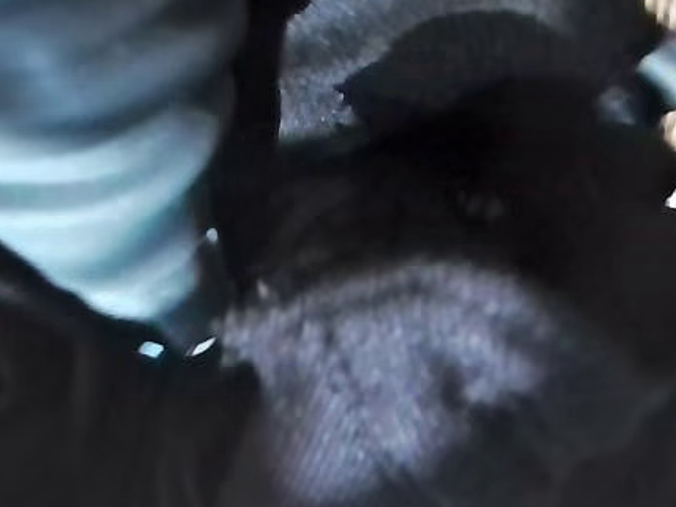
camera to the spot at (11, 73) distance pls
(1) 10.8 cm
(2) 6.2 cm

2

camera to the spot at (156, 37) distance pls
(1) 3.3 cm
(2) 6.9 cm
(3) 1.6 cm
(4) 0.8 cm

2

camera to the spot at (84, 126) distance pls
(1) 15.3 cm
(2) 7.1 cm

2

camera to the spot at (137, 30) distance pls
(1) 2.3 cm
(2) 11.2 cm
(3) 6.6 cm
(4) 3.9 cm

3

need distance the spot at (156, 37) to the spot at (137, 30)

0.3 cm

